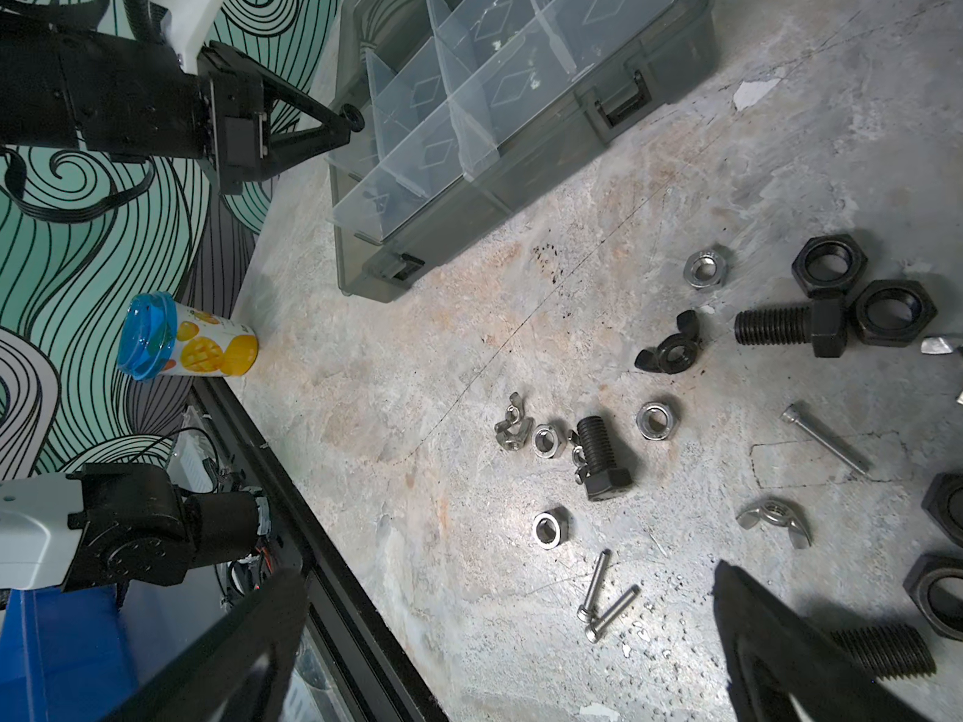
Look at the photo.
Report the distance the silver nut at x=705, y=270 lies ahead of the fingertips along the gripper's heading. A rough figure will do.
Answer:
15 cm more.
lateral delta fingertips to the black bolt at x=811, y=323
A rough figure will do.
Answer:
For the black bolt at x=811, y=323: 13 cm right.
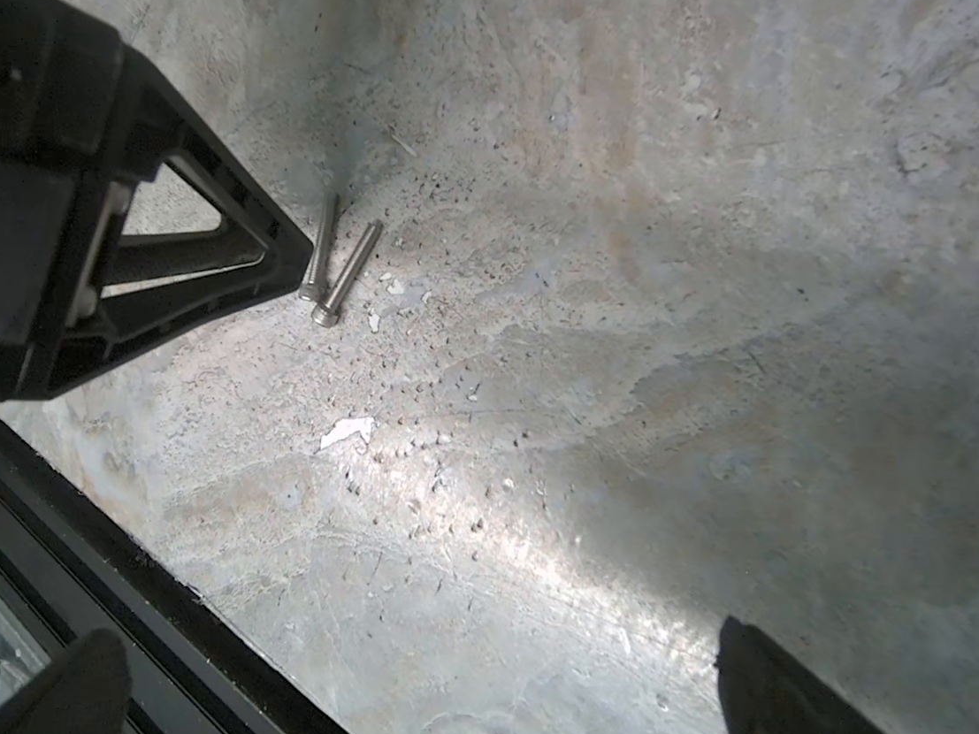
Report the distance the silver screw at x=330, y=303 lies ahead of the fingertips along the gripper's heading. A rough figure will do.
Answer:
12 cm more.
lateral delta fingertips to the silver screw at x=330, y=303
A rough figure will do.
Answer:
For the silver screw at x=330, y=303: 3 cm left.
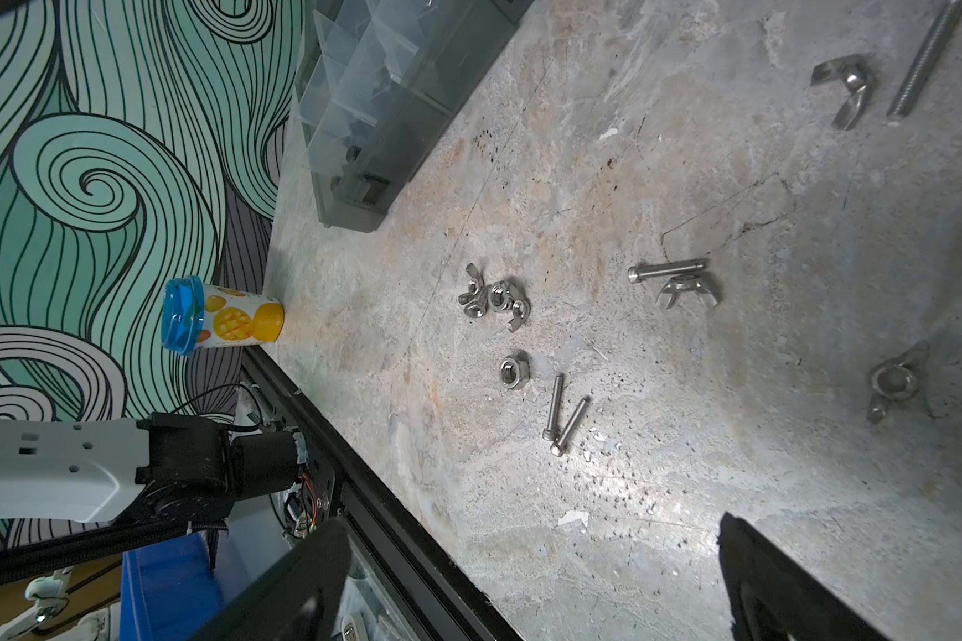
Report the distance the silver nut at x=512, y=367 lies ahead of the fingertips along the gripper's heading. A rough figure will do.
Answer:
14 cm more.
lateral delta fingertips to the long screw at x=583, y=404
A rough figure will do.
Answer:
For the long screw at x=583, y=404: 3 cm right.
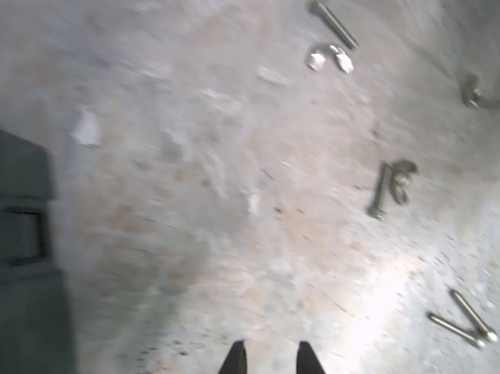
Report the distance the silver screw at x=443, y=323 lies ahead of the fingertips along the gripper's heading. A rough figure will do.
Answer:
7 cm more.
lateral delta fingertips to the silver screw at x=443, y=323
A rough figure will do.
Answer:
For the silver screw at x=443, y=323: 11 cm right.
